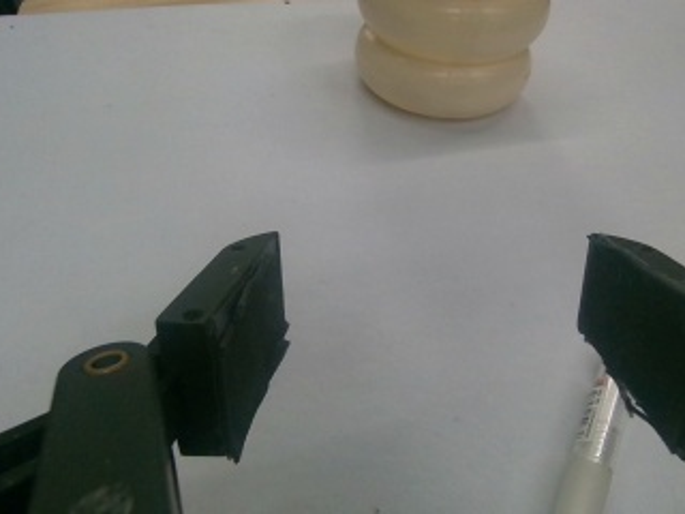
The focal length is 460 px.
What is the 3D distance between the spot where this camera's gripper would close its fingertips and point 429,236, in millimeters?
85

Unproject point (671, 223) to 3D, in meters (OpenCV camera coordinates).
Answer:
(0.152, -0.015, 0.200)

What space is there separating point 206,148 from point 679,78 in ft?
1.04

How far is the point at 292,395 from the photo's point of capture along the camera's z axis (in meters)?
0.15

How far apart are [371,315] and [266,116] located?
0.14 m

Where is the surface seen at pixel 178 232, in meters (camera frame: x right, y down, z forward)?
(-0.066, -0.010, 0.195)

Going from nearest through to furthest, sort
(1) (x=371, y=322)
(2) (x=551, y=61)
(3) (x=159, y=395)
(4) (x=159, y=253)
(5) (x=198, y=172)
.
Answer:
(3) (x=159, y=395), (1) (x=371, y=322), (4) (x=159, y=253), (5) (x=198, y=172), (2) (x=551, y=61)

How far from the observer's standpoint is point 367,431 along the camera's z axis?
14.0cm

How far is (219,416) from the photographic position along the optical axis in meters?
0.07

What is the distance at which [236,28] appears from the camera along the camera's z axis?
32.6cm

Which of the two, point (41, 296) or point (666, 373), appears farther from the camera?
point (41, 296)

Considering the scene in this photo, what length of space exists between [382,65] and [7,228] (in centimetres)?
18.6

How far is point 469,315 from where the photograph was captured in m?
0.17

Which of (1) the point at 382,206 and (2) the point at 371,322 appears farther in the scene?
(1) the point at 382,206

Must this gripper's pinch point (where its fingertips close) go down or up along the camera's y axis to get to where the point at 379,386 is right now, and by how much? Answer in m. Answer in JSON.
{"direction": "down", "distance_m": 0.035}

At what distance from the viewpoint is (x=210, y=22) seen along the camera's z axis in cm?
33.1

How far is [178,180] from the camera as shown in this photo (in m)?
0.22

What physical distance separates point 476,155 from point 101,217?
0.17m

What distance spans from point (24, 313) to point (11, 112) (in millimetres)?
138

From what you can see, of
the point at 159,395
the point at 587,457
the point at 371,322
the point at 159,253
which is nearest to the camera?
the point at 159,395

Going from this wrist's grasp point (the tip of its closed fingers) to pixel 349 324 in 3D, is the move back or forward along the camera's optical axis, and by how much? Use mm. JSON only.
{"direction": "forward", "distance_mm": 54}

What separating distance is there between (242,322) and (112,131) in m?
0.20

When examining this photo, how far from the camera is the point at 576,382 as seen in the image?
0.15m

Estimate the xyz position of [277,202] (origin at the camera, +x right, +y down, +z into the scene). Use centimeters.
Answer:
(-2.8, -2.4, 20.7)

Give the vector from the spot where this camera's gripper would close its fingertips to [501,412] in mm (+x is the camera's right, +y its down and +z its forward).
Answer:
(30, 43, 31)

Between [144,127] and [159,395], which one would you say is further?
[144,127]

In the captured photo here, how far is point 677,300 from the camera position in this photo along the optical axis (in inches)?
2.82
